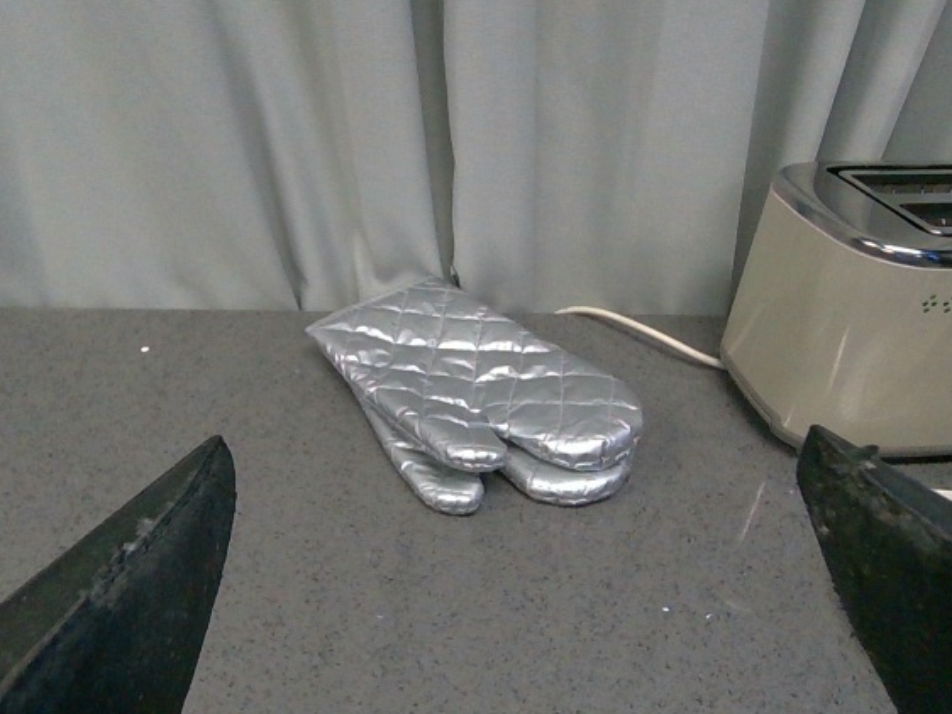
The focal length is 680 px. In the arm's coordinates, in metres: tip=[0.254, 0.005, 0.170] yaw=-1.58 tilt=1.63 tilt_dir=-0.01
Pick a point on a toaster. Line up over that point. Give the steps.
Toaster: at (857, 330)
Going straight down, the gripper lands: below the picture
Gap right in the picture: about 0.263 m
Gap up in the picture: about 0.308 m
Picture right, in the arm's axes = (cos(yaw), sin(yaw)) = (cos(-1.58), sin(-1.58)) = (-0.009, -1.000)
Picture up, in the arm's axes = (-sin(yaw), cos(yaw)) = (1.000, -0.009)
Move = gap right * picture right + gap up * picture up = 0.263 * (-0.009, -1.000) + 0.308 * (1.000, -0.009) = (0.306, -0.266) m
Goal = tip + move = (0.254, 0.005) + (0.306, -0.266) = (0.560, -0.261) m
Length of the move = sqrt(0.306^2 + (-0.266)^2) = 0.405 m
Lined up already (within 0.02 m)? 0.405 >= 0.02, so no
